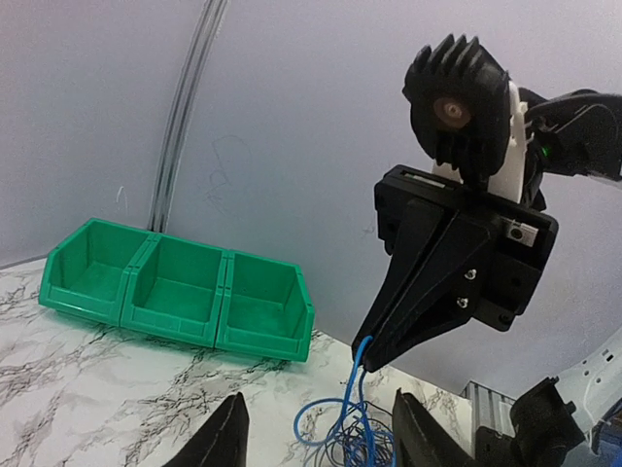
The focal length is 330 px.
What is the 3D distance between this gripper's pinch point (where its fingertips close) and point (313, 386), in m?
0.335

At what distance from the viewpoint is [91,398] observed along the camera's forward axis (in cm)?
25.7

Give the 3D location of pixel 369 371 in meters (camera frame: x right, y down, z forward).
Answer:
(0.023, 0.056, 0.132)

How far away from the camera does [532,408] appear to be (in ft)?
0.883

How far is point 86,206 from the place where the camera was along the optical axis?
506 millimetres

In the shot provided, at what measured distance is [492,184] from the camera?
14.9cm

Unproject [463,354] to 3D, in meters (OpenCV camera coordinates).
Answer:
(0.250, 0.196, 0.501)

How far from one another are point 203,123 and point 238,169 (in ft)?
0.442

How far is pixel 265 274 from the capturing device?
53.4cm

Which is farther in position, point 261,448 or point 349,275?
point 349,275

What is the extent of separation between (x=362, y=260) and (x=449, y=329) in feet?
1.242

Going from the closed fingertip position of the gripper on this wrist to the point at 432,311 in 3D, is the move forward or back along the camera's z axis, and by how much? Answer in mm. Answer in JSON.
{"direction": "forward", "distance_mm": 67}

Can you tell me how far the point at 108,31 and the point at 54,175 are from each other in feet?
0.838

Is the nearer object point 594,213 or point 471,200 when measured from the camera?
point 471,200

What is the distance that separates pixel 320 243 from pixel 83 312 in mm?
387

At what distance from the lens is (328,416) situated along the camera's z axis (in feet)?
1.161

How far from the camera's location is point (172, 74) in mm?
561

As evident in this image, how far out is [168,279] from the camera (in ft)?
1.661

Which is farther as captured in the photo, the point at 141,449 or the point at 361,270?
the point at 361,270

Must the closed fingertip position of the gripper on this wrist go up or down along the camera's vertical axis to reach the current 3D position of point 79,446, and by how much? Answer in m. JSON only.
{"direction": "down", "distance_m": 0.134}

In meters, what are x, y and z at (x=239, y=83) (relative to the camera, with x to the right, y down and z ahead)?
(-0.149, -0.300, 0.569)

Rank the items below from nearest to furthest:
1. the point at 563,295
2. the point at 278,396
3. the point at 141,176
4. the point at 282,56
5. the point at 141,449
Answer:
the point at 141,449, the point at 278,396, the point at 563,295, the point at 282,56, the point at 141,176

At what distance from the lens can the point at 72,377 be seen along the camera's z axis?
0.267m

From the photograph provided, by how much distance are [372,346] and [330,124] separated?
45.5cm

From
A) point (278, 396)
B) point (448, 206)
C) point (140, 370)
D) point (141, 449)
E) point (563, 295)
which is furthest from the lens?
point (563, 295)

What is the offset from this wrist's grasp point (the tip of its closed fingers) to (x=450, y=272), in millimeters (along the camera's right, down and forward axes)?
(55, -39, 37)

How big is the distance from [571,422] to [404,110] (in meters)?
0.467
